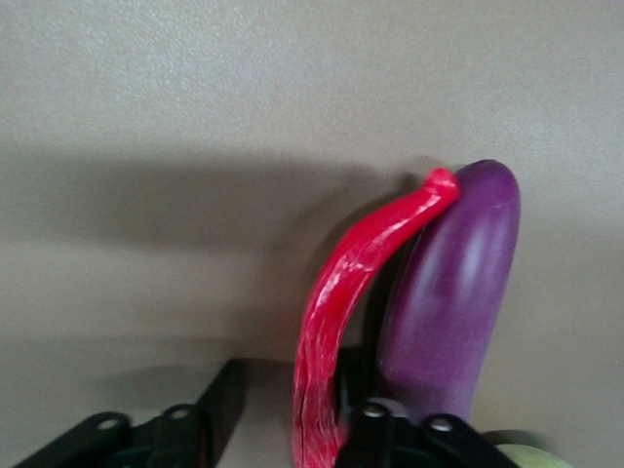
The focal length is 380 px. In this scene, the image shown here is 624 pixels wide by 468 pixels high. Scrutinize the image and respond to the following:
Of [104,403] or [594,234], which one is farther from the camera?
[594,234]

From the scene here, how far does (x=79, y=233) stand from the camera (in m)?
0.125

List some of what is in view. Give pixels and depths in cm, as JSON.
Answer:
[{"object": "chili", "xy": [341, 293], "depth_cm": 13.0}, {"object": "purple eggplant", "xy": [453, 283], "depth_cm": 12.5}]

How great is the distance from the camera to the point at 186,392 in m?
0.151

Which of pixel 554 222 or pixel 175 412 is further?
pixel 554 222

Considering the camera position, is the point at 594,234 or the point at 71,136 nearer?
the point at 71,136

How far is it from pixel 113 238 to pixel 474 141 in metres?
0.140

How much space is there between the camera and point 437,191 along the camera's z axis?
0.123 meters

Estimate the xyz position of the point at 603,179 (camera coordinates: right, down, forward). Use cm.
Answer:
(13.3, -2.7, 17.2)

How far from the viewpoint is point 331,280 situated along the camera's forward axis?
12.9 cm

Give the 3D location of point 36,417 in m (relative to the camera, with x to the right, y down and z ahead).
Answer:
(-0.103, 0.066, 0.139)

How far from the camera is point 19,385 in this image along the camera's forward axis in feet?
0.440

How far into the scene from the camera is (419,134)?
0.475 ft

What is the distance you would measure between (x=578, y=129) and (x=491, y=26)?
61 mm

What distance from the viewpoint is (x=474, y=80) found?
14.4 centimetres

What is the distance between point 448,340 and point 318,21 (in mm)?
117

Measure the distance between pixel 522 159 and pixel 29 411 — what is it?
0.217 metres

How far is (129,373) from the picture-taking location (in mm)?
143
